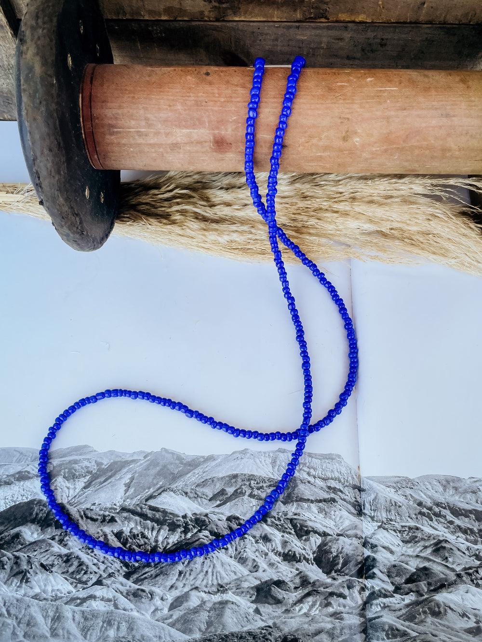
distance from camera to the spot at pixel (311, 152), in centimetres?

Close to 25.3 centimetres.

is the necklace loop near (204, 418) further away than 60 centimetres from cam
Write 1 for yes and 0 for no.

0

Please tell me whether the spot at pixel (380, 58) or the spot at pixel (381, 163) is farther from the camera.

the spot at pixel (380, 58)

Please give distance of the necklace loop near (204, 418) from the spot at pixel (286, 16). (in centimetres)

Around 20.6 centimetres, point to point.

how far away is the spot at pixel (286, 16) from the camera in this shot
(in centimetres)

Roughly 29.5 centimetres from the viewpoint.

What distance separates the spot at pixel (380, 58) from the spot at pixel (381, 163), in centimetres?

That's roughly 9.1 centimetres.

